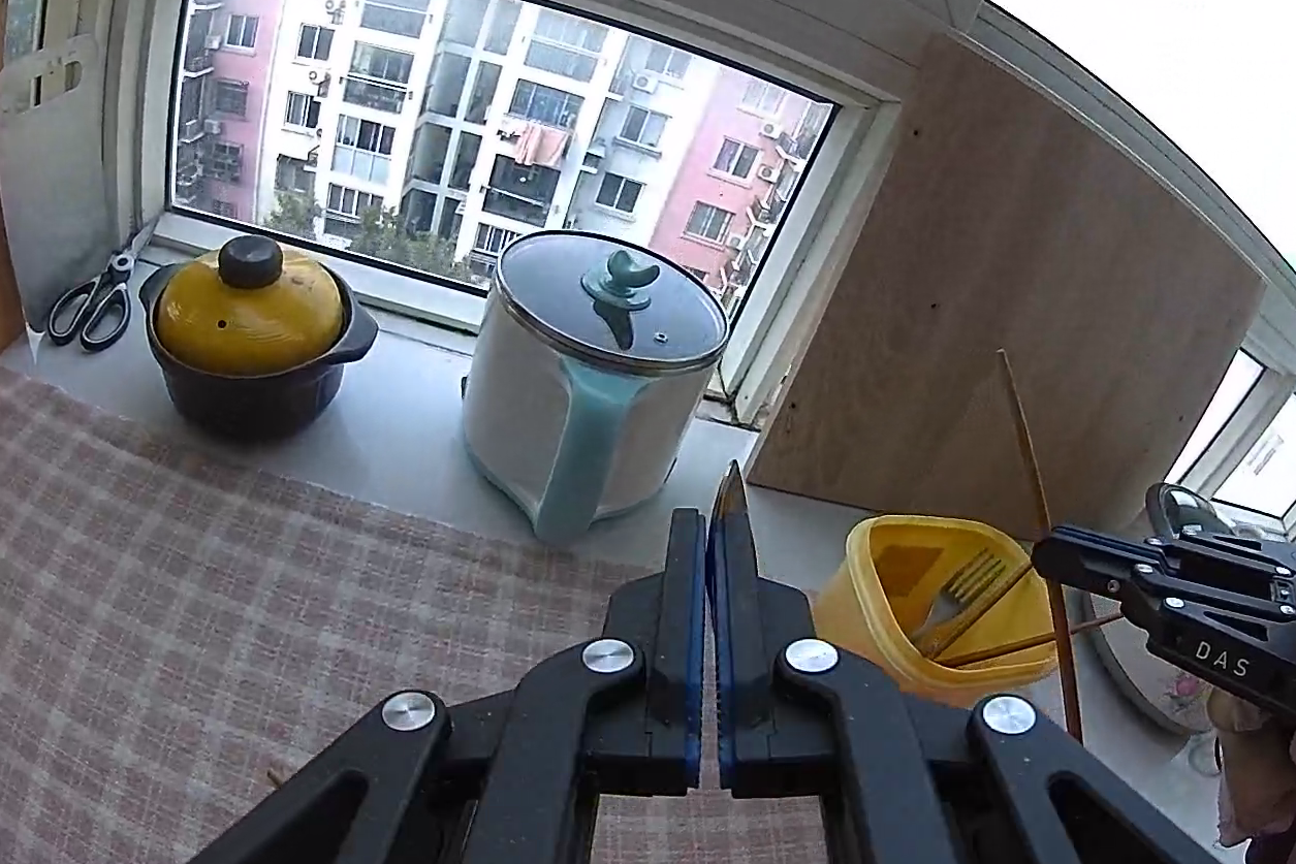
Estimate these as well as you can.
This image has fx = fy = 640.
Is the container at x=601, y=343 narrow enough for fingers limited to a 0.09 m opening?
No.
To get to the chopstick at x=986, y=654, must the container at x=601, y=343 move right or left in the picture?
right
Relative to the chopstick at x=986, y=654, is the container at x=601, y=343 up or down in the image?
up
